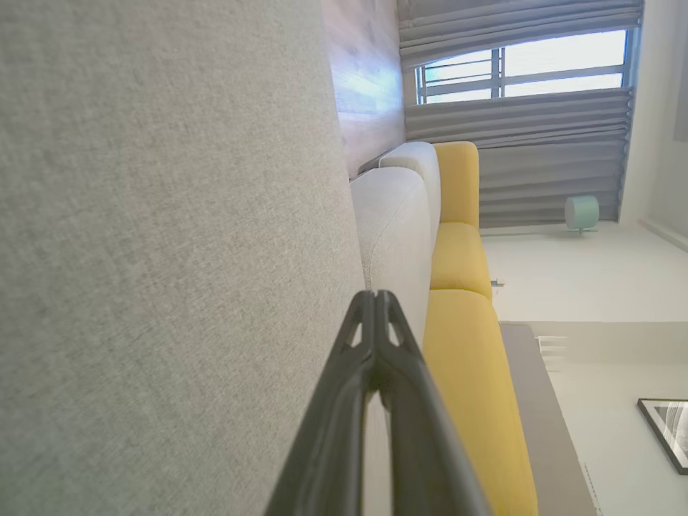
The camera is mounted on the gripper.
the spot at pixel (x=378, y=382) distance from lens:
2.9 inches
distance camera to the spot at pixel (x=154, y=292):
5.4 inches
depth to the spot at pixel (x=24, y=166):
3.9 inches
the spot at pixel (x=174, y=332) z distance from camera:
5.6 inches
